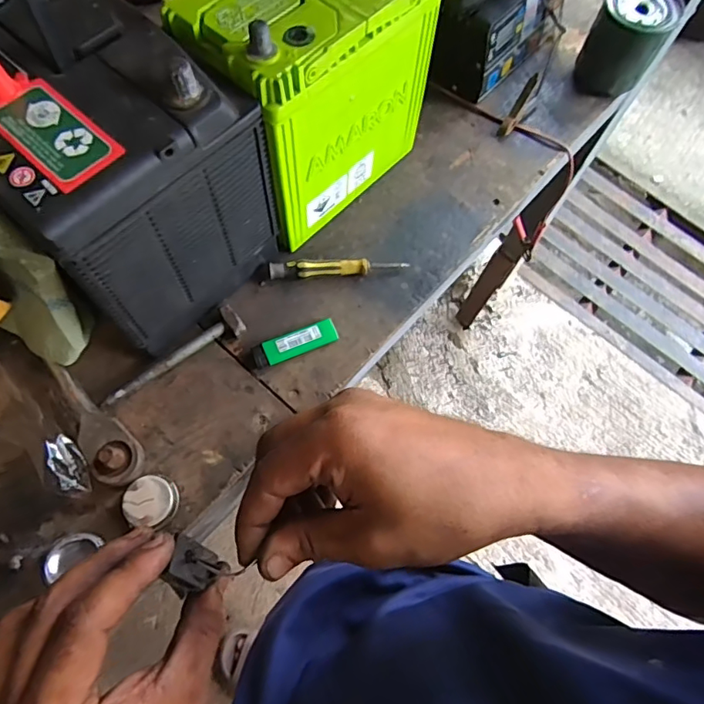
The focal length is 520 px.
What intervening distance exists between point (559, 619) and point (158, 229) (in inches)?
15.42

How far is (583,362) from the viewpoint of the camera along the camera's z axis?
4.615ft

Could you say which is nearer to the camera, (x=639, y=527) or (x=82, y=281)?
(x=639, y=527)

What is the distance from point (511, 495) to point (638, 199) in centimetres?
163.6

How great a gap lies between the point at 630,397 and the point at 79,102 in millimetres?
1426

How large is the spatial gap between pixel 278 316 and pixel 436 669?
0.319 m

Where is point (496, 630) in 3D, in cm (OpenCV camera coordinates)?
(8.8, 17.0, 32.0)

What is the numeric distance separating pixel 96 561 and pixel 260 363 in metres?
0.251

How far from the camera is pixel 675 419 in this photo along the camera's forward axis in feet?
4.506

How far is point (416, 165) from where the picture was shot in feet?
1.919

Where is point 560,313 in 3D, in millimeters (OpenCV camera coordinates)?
(574, -107, 1432)

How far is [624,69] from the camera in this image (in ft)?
1.971

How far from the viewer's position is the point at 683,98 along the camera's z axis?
1.727 metres

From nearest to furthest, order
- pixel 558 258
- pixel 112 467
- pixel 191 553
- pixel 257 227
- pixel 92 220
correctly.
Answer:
pixel 191 553 → pixel 92 220 → pixel 112 467 → pixel 257 227 → pixel 558 258

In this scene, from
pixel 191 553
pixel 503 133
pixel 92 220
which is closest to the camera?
pixel 191 553

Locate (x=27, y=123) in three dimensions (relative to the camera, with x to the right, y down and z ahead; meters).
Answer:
(-0.205, -0.144, 0.321)

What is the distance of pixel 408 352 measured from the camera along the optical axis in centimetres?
151.3

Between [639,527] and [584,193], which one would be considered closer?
[639,527]

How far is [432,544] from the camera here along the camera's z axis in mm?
219

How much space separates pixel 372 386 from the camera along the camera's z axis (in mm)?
1531

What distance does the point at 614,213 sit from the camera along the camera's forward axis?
1.570 meters

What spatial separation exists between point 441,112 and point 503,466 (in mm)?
508

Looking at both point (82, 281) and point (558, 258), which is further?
point (558, 258)
